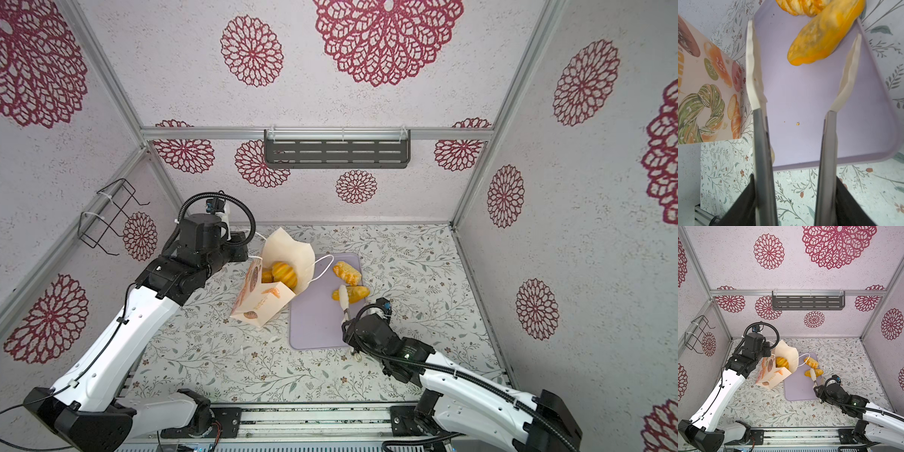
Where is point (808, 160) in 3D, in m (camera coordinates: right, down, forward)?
(0.032, 0.077, 0.221)

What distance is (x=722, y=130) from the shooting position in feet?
0.952

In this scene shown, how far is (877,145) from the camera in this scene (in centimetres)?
15.7

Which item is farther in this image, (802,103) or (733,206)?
(802,103)

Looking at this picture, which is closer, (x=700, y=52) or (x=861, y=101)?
(x=861, y=101)

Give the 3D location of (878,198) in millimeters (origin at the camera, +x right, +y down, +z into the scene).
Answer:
(110, 100, 156)

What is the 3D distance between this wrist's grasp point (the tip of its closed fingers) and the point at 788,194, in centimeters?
18.4

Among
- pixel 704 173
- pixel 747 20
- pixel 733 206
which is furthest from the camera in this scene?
pixel 704 173

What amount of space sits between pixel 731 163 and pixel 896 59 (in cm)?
45.5

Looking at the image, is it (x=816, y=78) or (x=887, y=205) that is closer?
(x=887, y=205)

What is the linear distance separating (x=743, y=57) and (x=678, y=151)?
1.707ft

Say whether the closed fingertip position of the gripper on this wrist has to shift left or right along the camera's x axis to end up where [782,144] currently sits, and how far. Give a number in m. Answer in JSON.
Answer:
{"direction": "left", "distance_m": 0.021}

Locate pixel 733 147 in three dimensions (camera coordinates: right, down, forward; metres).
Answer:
(-0.176, 0.100, 0.402)

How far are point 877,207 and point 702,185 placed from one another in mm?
648

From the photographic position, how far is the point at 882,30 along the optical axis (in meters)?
0.161

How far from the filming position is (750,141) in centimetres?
34.5

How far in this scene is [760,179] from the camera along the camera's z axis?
0.252ft

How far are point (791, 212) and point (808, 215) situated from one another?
39 mm

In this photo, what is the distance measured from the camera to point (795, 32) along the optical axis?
0.850ft

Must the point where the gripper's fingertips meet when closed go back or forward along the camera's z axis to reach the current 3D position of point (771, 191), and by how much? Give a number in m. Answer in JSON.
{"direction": "back", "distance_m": 0.020}

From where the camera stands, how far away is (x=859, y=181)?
171 millimetres

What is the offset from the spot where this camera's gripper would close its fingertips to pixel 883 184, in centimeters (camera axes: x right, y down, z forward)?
(11.1, 3.5, 5.8)

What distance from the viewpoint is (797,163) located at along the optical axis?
9.28 inches

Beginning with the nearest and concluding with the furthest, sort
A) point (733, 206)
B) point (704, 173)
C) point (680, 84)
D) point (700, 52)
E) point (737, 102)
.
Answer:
point (733, 206), point (680, 84), point (700, 52), point (737, 102), point (704, 173)

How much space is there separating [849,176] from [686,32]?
12.55 inches

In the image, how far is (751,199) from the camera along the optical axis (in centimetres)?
7.5

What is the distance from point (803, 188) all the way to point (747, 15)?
1.573 ft
